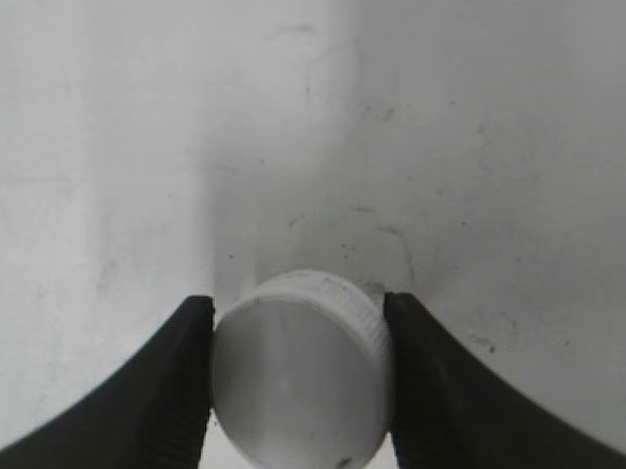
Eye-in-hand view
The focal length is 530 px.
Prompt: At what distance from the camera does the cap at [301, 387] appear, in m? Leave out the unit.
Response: 0.103

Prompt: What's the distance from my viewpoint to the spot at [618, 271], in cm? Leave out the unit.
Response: 12.1

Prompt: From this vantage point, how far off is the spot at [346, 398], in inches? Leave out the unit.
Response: 4.0

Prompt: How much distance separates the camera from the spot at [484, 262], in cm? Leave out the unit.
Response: 12.5

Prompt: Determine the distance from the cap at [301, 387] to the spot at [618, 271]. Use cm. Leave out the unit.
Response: 7.6

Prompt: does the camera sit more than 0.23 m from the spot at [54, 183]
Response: no

